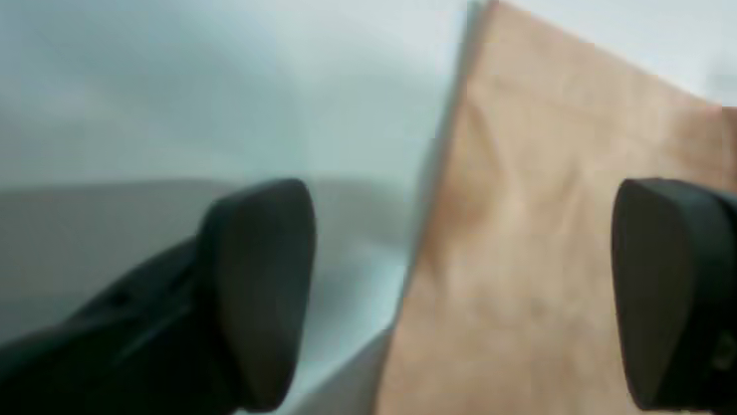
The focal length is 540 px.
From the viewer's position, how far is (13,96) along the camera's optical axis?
0.116 m

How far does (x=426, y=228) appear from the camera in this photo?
0.131 m

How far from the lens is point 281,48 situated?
0.122m

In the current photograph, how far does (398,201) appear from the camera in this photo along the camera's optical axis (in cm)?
13.0

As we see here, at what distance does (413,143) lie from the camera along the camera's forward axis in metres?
0.129

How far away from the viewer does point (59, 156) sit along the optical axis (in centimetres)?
11.8

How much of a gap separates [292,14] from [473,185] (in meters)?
0.054

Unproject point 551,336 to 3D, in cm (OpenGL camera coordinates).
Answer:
(5.0, -3.6, -14.1)

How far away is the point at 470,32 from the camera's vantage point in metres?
0.128

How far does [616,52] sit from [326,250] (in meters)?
0.091

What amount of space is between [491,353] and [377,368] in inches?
1.17

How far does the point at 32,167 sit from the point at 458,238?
87mm

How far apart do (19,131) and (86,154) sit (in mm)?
11

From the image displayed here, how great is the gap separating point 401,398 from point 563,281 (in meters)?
0.053

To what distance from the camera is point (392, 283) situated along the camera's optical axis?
132 millimetres

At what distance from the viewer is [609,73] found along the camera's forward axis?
0.137 m

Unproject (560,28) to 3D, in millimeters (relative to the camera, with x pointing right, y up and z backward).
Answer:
(48, 45, -131)

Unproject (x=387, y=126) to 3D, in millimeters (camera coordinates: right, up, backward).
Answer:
(5, 18, -127)
